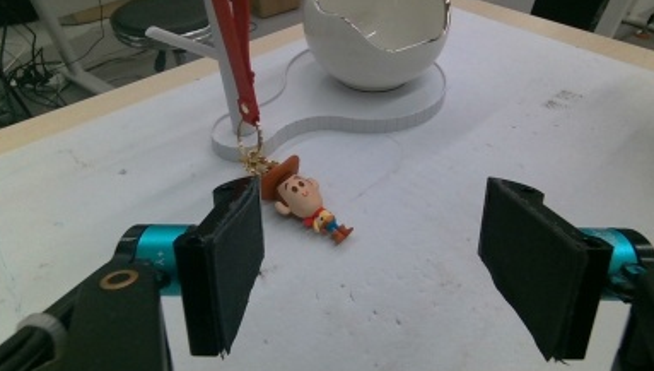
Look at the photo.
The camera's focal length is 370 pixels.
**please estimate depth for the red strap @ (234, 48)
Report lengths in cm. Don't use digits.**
Twenty-four centimetres

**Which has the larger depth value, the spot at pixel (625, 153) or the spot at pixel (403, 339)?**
The spot at pixel (625, 153)

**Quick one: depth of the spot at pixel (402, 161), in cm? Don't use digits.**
Thirty-one centimetres

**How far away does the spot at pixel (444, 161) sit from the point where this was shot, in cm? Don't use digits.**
Thirty-one centimetres

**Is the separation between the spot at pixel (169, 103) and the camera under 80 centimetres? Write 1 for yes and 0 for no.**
1

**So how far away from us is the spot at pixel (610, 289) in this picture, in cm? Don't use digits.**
Seven centimetres

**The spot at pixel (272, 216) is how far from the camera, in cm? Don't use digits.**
Twenty-seven centimetres

